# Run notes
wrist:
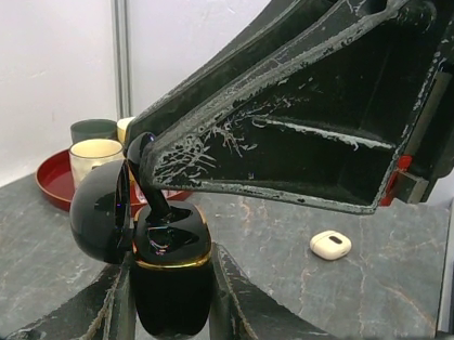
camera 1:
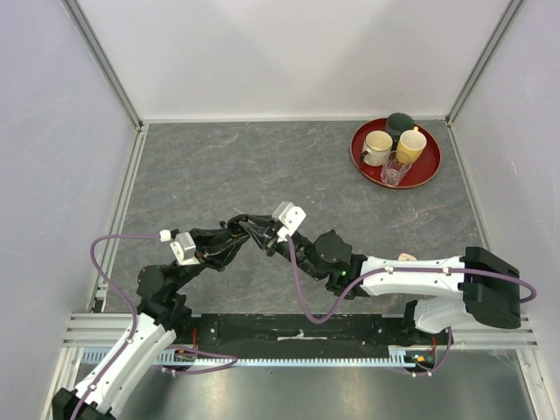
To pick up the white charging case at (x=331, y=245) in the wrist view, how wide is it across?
50 mm
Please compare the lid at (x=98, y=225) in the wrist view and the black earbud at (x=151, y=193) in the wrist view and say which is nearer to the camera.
The lid
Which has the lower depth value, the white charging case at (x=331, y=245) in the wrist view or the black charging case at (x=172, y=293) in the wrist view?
The black charging case
